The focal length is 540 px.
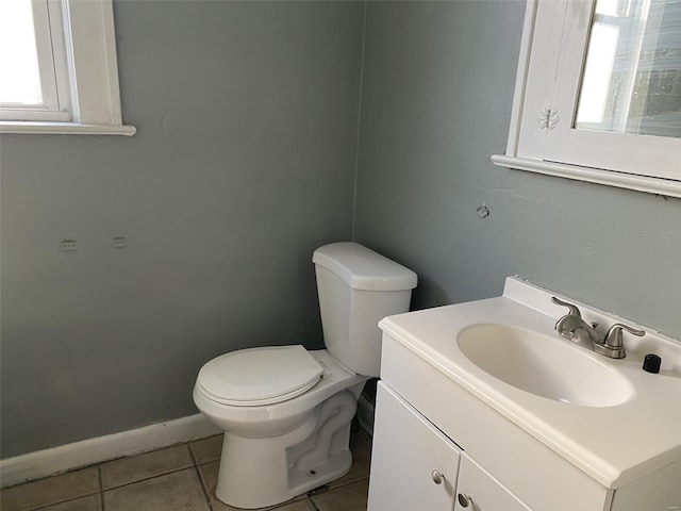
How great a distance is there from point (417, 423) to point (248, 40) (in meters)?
1.34

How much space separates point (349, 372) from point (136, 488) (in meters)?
0.83

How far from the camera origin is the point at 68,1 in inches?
61.2

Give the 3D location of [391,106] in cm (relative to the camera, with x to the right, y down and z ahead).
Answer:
(18, -53, 191)

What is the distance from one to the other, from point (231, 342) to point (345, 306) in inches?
21.0

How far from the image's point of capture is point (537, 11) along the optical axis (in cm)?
133

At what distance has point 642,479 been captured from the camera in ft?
2.81

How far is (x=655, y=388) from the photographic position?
105 cm

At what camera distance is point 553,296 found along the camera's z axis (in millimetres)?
1366

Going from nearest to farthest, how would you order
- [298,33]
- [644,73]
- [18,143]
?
[644,73] → [18,143] → [298,33]

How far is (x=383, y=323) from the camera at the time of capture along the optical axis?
4.25 ft

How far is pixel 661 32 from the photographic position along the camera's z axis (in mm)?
1107

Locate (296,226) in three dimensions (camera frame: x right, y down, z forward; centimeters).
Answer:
(-17, -11, 207)

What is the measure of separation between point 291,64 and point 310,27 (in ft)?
0.48

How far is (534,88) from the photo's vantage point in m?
1.36

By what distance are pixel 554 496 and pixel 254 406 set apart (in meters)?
0.95

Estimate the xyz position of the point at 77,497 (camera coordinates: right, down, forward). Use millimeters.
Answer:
(-880, 809, 1801)

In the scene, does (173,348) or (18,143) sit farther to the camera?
(173,348)

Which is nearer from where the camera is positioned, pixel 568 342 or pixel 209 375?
pixel 568 342

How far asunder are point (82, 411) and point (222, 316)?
1.90 feet

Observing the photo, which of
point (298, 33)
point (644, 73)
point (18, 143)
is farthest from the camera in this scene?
point (298, 33)

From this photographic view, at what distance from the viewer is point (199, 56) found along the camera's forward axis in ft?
5.76

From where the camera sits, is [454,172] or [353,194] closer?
[454,172]
